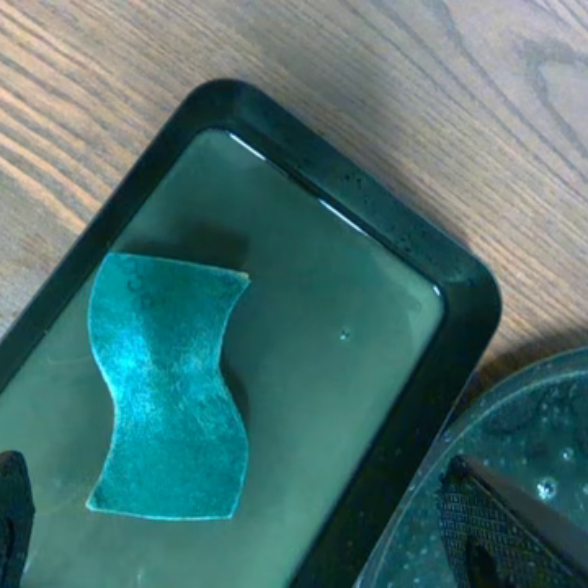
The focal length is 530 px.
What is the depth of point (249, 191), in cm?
28.3
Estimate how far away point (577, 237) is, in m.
0.325
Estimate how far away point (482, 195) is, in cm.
31.4
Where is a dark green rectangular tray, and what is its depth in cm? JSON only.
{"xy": [365, 311], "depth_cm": 29.0}
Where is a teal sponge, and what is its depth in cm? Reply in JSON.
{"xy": [170, 389], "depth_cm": 23.5}
